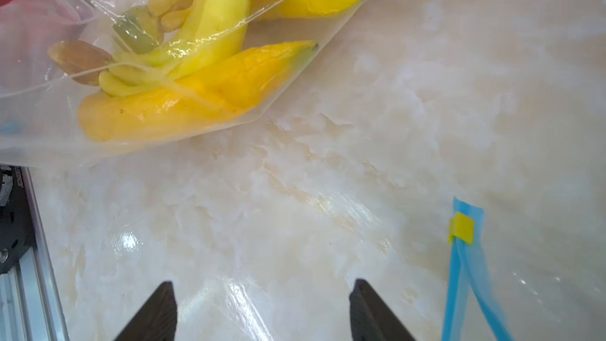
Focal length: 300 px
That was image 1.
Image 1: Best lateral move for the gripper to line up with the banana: left.
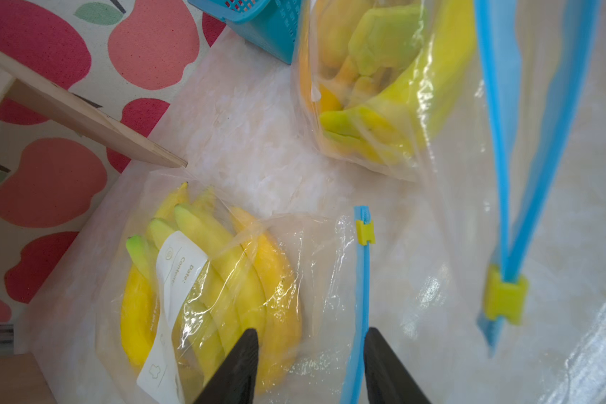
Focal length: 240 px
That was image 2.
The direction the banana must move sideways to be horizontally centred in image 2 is right.
